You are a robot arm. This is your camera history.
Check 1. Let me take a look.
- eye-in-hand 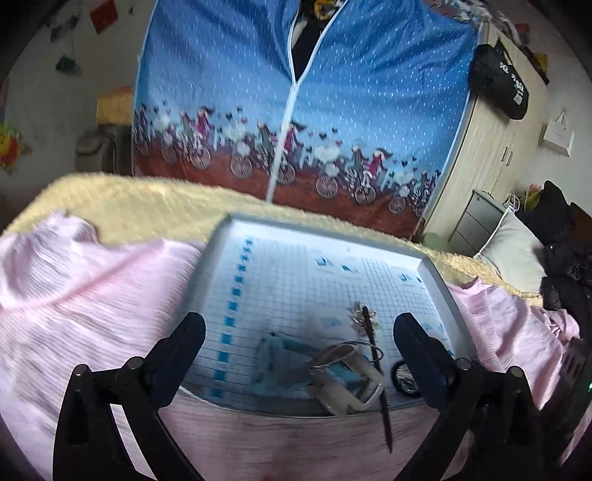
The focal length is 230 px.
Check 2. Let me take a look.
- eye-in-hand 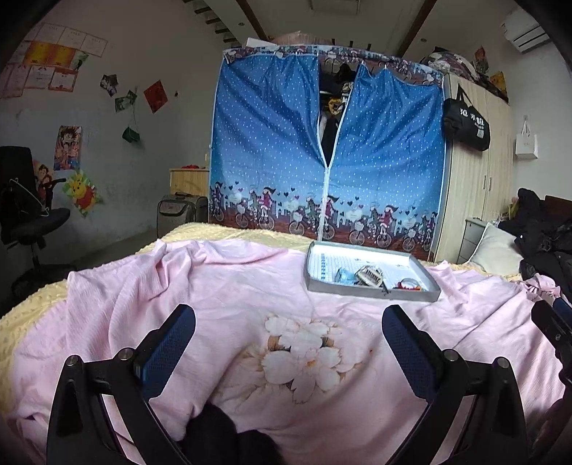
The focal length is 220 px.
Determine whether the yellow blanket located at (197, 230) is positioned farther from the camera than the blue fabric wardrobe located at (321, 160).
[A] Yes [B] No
[B]
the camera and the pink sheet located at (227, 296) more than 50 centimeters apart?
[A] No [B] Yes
[A]
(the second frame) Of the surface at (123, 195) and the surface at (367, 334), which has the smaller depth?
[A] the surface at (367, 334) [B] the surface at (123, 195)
[A]
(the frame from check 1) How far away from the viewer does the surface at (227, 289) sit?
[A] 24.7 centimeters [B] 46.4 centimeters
[A]
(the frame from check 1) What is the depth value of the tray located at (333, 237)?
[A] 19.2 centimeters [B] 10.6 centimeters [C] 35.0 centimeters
[C]
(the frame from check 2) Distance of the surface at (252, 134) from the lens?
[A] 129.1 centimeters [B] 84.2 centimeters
[A]
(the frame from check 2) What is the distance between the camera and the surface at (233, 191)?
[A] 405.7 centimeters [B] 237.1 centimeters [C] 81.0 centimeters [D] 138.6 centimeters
[D]
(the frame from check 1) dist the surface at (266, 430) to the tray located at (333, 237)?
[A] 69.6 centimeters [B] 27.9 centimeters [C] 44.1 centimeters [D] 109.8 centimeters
[B]
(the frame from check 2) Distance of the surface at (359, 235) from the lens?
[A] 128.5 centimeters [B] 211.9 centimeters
[A]
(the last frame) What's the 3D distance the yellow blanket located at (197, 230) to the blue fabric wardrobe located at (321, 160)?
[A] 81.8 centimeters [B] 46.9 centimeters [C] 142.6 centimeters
[A]
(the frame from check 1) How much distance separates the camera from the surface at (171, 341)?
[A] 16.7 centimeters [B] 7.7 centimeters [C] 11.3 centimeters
[B]
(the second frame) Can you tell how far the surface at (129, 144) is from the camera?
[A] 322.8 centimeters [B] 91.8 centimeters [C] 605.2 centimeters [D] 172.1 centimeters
[D]
